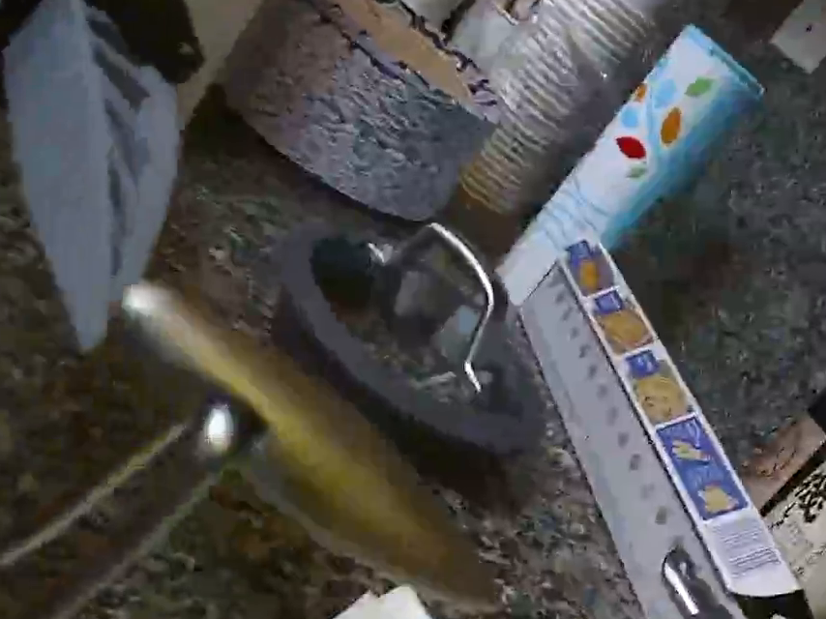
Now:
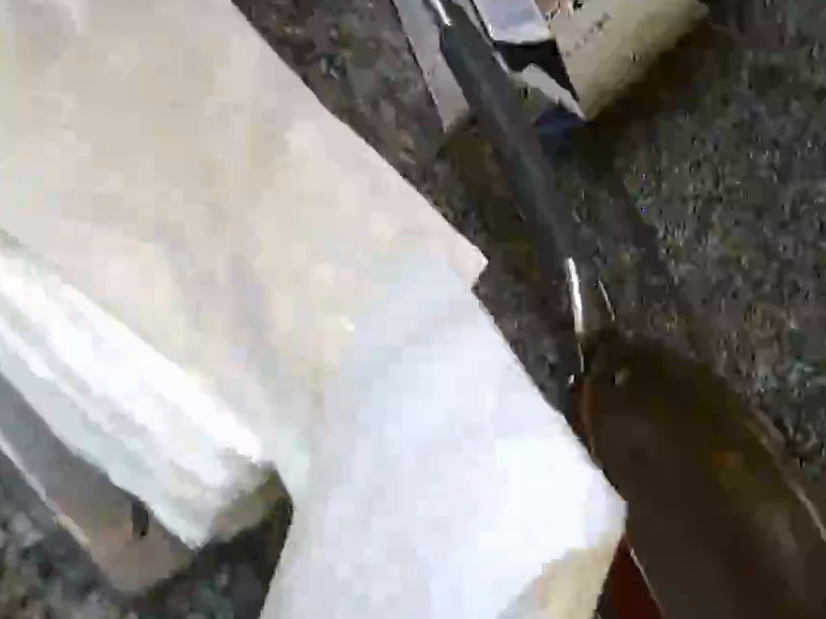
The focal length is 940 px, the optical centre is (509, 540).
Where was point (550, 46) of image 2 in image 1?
[795, 593]
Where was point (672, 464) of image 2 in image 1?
out of view
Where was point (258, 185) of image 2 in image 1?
out of view
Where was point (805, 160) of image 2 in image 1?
out of view
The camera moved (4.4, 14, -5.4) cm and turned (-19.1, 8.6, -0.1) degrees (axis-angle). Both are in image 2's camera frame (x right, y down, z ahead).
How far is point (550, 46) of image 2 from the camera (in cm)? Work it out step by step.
Same point in image 1: (795, 593)
Lens distortion: too large to triangulate
Depth ≈ 47.0 cm
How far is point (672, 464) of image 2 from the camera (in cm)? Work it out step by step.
Same point in image 1: out of view, so can't triangulate
Depth ≈ 46.2 cm
